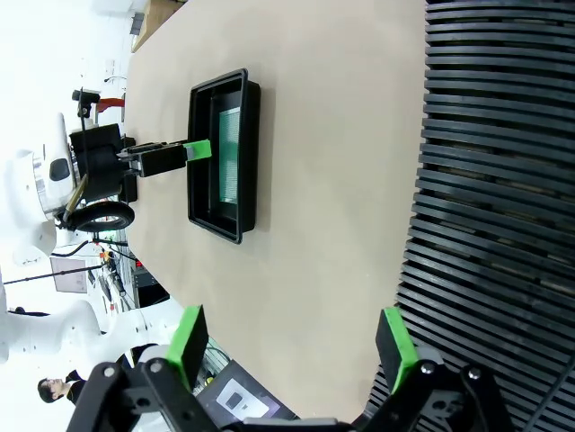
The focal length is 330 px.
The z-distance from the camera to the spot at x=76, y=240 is 162.4 centimeters.
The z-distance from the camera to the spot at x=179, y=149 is 36.2 centimeters.
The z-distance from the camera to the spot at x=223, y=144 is 41.0 centimeters.
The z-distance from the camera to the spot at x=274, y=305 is 36.7 centimeters.
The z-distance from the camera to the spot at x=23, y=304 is 231.2 centimeters.
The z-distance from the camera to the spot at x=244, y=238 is 39.7 centimeters.
